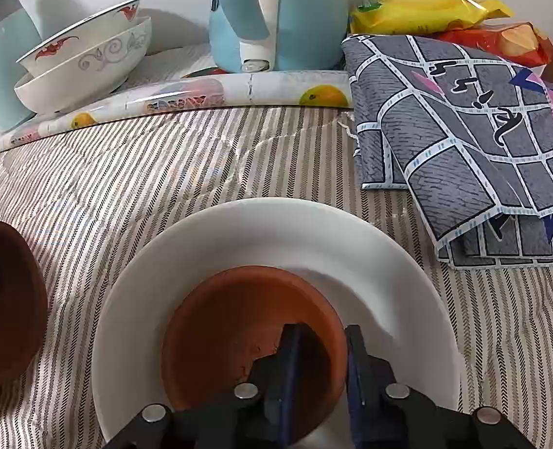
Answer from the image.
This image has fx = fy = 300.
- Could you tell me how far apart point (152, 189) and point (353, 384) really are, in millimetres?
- Around 185 mm, point to point.
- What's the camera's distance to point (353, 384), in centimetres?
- Somewhere near 8.0 cm.
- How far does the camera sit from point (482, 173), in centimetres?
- It's 11.6 cm away.
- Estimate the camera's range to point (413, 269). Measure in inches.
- Somewhere near 3.7 in.
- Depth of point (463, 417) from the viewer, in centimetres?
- Close to 5.6 cm.
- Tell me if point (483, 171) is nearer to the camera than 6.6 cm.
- no
